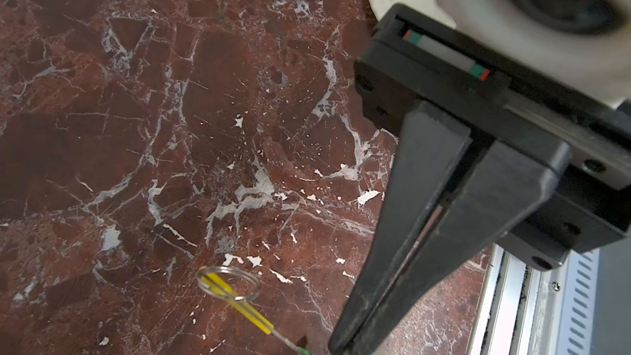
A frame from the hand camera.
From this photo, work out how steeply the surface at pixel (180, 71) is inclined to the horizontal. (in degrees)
0°.
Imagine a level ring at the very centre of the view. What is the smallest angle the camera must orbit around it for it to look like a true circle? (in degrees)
27°.
